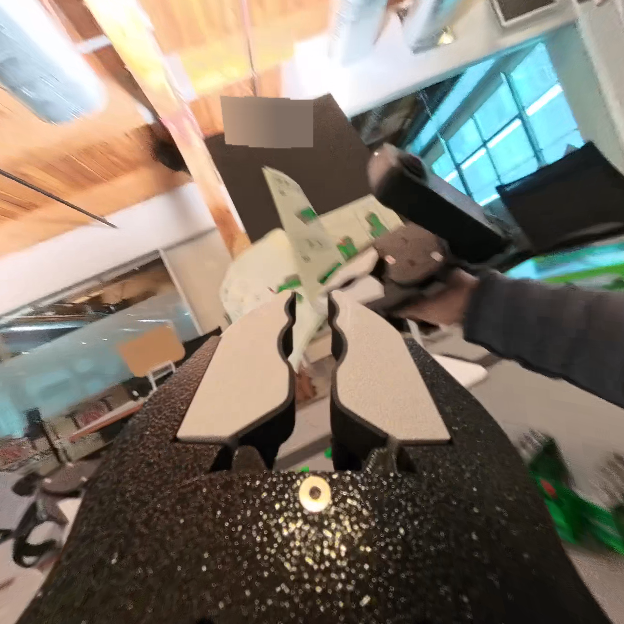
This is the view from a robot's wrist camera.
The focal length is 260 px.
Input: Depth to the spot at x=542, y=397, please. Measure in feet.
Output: 1.0
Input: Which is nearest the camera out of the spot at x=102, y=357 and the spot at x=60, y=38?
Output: spot at x=60, y=38
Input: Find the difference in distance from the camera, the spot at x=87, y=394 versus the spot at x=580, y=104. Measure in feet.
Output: 2.1
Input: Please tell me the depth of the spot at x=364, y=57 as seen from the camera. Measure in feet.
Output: 8.5
